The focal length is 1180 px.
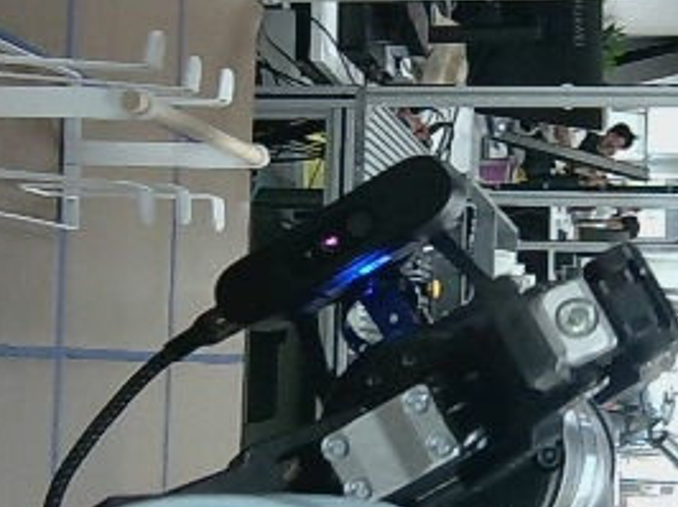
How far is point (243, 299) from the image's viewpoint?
39.9 cm

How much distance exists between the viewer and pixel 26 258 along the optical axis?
970mm

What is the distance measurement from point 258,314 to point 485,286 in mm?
107

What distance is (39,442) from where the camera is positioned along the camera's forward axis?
98.7 cm

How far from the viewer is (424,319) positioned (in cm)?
36.8

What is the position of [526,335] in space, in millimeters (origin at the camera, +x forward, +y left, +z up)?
(297, -48, -21)

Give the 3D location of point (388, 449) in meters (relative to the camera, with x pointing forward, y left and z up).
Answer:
(0.306, -0.013, -0.051)

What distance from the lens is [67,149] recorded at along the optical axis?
1026mm

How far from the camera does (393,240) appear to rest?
0.388m

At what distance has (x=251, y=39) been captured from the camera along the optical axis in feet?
4.875

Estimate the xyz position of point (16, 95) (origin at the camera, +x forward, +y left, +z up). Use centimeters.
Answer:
(81.5, 21.3, 10.4)

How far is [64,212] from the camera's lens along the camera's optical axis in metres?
1.027

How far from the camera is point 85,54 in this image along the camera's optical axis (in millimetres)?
1065

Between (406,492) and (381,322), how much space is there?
0.081 metres

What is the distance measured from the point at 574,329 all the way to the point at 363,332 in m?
0.104
